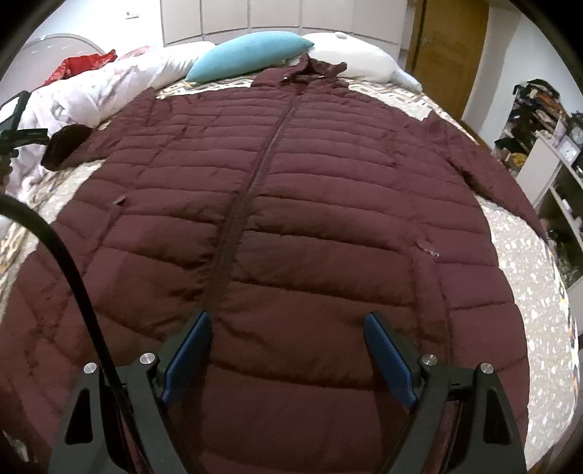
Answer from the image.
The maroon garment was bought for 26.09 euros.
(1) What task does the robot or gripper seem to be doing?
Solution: Folding or laying out clothing
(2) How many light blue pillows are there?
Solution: One
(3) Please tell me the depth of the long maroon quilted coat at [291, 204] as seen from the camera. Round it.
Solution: Roughly 17 cm
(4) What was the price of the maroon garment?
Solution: The maroon garment cost 26.09 euros.
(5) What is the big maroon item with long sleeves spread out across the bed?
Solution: A quilted coat
